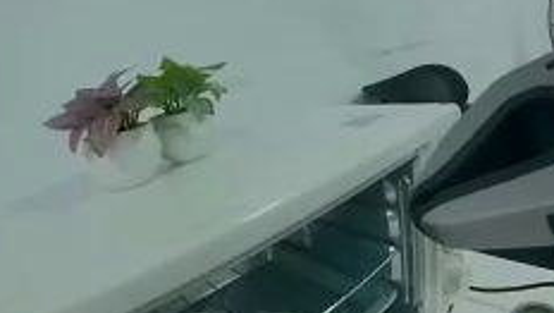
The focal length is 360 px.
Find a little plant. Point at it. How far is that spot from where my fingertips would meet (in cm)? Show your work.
Where the fingertips would meet: at (265, 305), depth ≈ 11.0 cm
Little plant: at (96, 115), depth ≈ 24.1 cm
Forward = object depth − fingertip depth = 24.1 − 11.0 = 13.1 cm
Right of the fingertips ≈ -10.8 cm
Down from the fingertips ≈ -7.0 cm
Distance = √(forward² + right² + down²) = √(13.1² + (-10.8)² + (-7.0)²) = 18.4 cm
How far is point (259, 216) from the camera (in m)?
0.18
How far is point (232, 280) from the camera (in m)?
0.48
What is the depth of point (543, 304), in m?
0.35
